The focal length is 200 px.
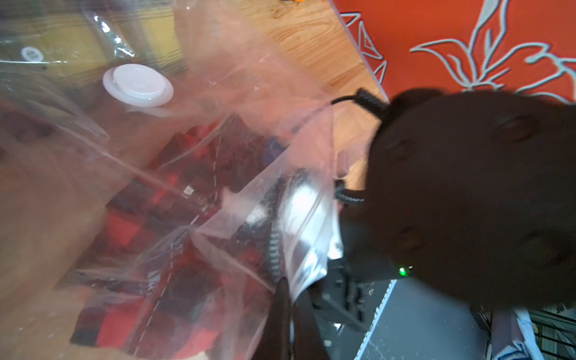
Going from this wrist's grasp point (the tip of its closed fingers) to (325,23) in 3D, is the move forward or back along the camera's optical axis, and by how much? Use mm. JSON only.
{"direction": "forward", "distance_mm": 370}

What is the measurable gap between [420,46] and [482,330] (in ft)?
2.365

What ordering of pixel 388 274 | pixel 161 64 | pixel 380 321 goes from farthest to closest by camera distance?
1. pixel 380 321
2. pixel 161 64
3. pixel 388 274

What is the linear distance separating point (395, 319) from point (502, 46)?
1.815 ft

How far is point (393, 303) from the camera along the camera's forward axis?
41.0 cm

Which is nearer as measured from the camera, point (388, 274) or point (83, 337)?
point (388, 274)

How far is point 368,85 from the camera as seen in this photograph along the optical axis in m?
0.502

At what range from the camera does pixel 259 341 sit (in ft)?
0.210

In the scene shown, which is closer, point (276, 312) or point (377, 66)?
point (276, 312)

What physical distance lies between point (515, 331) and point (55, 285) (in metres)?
0.812

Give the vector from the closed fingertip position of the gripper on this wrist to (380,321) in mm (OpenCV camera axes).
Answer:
(172, 213, 292)

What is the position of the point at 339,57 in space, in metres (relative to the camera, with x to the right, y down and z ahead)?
(0.111, -0.253, 0.467)

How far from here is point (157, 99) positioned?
0.790 ft

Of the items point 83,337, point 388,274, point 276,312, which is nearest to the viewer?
point 276,312

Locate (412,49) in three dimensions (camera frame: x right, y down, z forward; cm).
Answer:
(30.1, -29.2, 50.0)

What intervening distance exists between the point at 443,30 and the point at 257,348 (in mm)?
623

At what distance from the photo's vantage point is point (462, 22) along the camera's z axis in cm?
41.8

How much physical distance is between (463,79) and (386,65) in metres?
0.180

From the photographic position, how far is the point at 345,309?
14.9 cm

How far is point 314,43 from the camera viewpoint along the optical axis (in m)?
0.438

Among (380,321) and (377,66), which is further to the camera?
(377,66)

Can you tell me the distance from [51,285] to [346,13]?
0.734 metres

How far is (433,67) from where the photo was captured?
493 mm

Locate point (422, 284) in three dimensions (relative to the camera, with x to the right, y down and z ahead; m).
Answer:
(0.056, 0.044, 0.086)

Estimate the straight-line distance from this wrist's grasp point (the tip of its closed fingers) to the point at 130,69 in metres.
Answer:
0.273

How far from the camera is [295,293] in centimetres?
8.2

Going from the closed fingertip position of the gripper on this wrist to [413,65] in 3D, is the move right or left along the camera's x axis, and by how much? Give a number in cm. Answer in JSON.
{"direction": "right", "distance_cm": 31.5}
